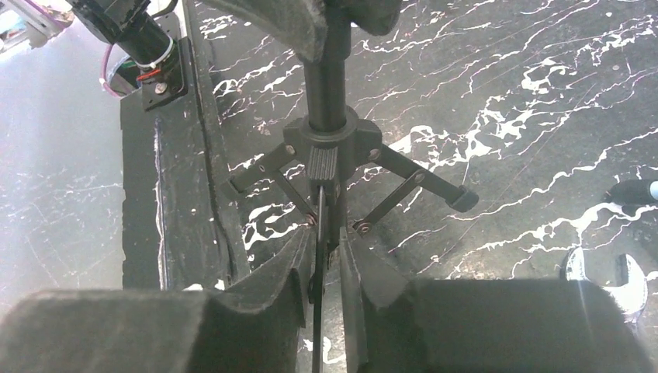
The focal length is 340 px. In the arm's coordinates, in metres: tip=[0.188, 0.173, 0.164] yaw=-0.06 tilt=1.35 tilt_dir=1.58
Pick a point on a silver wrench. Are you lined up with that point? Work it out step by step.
Silver wrench: at (629, 302)
Where the gripper would land, going straight down: (377, 292)
Error right in the picture ≈ 0.059 m
Error up in the picture ≈ -0.047 m
Picture right, in the arm's axes = (cos(yaw), sin(yaw)) = (cos(-0.06), sin(-0.06)) = (0.998, -0.060)
Picture up, in the arm's axes = (-sin(yaw), cos(yaw)) = (0.060, 0.998)
Move = error right · picture right + error up · picture up = 0.059 · (0.998, -0.060) + (-0.047) · (0.060, 0.998) = (0.056, -0.050) m
New position = tip + move = (0.188, 0.173) + (0.056, -0.050) = (0.244, 0.123) m
Length of the move = √(0.056² + (-0.050)²) = 0.075 m
Lined up (within 0.02 m)? 0.075 ≥ 0.02, so no
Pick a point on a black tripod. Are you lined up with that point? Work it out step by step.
Black tripod: at (332, 139)
Where the gripper would land, going straight down: (377, 292)
Error right in the picture ≈ 0.014 m, ignoring height (the point only appears left of the landing spot because of the viewpoint)
Error up in the picture ≈ 0.024 m
Picture right, in the arm's axes = (cos(yaw), sin(yaw)) = (cos(-0.06), sin(-0.06)) = (0.998, -0.060)
Picture up, in the arm's axes = (-sin(yaw), cos(yaw)) = (0.060, 0.998)
Move = error right · picture right + error up · picture up = 0.014 · (0.998, -0.060) + 0.024 · (0.060, 0.998) = (0.015, 0.023) m
New position = tip + move = (0.188, 0.173) + (0.015, 0.023) = (0.203, 0.196) m
Length of the move = √(0.015² + 0.023²) = 0.027 m
Lined up (within 0.02 m)? 0.027 ≥ 0.02, so no
